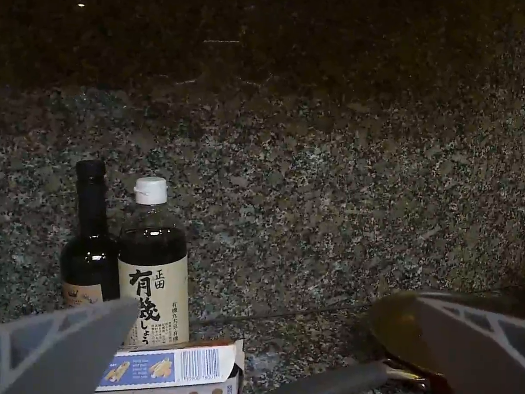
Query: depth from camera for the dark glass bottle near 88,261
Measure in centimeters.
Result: 41.1
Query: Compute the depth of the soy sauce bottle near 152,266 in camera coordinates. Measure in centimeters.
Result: 39.0
